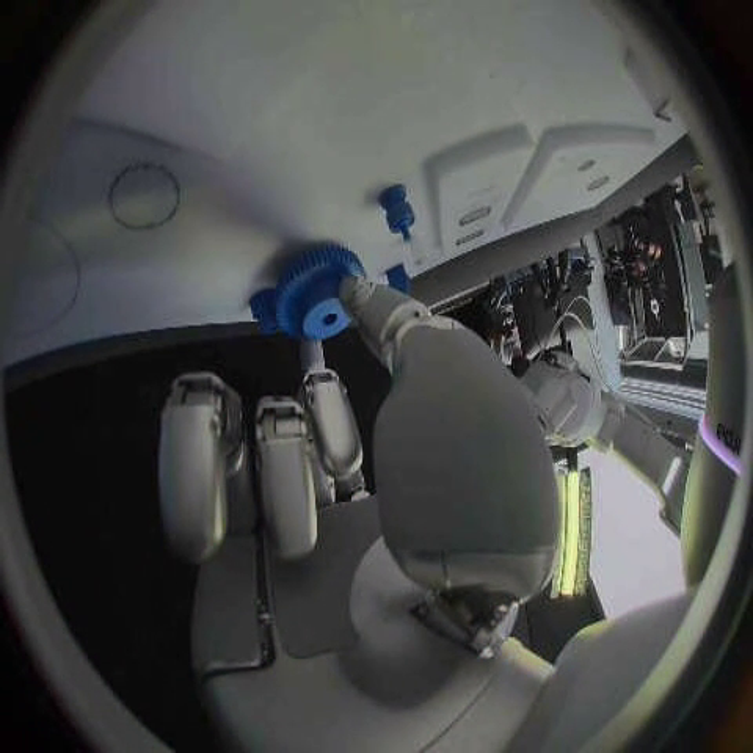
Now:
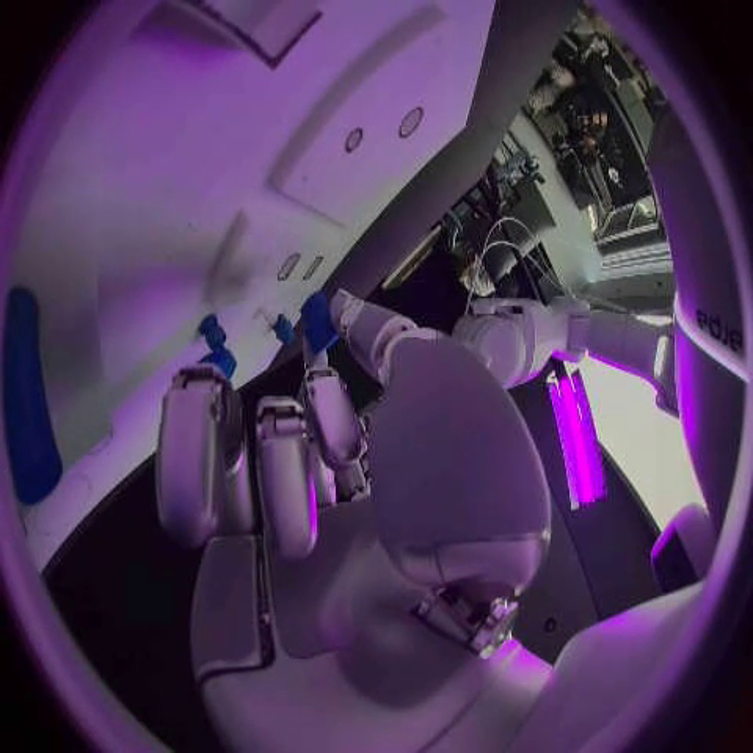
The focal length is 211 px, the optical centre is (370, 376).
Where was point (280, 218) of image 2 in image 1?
[515, 169]
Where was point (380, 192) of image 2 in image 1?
[535, 216]
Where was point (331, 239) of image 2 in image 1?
[490, 226]
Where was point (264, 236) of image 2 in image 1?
[501, 169]
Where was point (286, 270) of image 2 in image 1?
[465, 219]
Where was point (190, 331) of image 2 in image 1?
[385, 182]
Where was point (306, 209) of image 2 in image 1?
[520, 182]
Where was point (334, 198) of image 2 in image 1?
[534, 193]
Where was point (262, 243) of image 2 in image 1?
[494, 174]
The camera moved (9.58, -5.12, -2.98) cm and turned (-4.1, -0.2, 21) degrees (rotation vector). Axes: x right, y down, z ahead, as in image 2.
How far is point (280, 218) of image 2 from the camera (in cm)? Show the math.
In image 1: (515, 169)
Lens distortion: too large to triangulate
Estimated depth ≈ 10.4 cm
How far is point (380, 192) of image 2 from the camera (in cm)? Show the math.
In image 1: (535, 216)
Lens distortion: too large to triangulate
Estimated depth ≈ 16.6 cm
